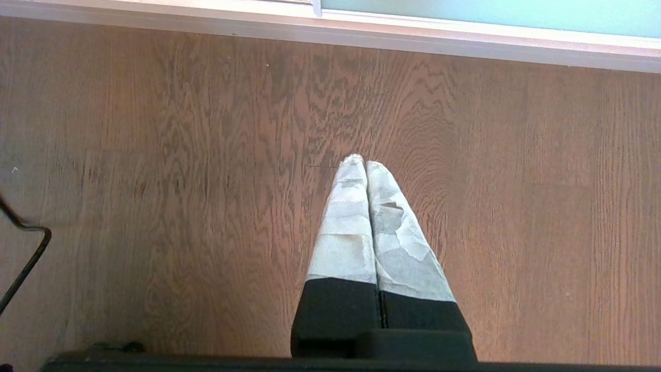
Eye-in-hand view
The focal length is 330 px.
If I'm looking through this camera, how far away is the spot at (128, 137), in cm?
It's 57.0 cm away.
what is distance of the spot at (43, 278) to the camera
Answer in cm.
Somewhere near 56.4 cm.
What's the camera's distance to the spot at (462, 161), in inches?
Depth: 22.9 in.
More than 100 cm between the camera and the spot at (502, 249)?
No
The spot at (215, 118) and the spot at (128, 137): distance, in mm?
Best guess: 153 mm.
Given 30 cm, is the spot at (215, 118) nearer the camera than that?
No
